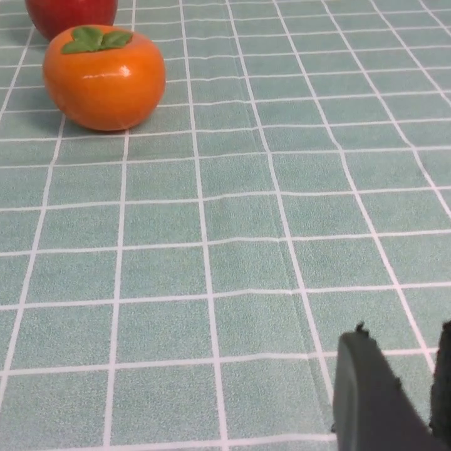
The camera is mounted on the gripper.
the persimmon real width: 89 mm
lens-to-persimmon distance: 395 mm
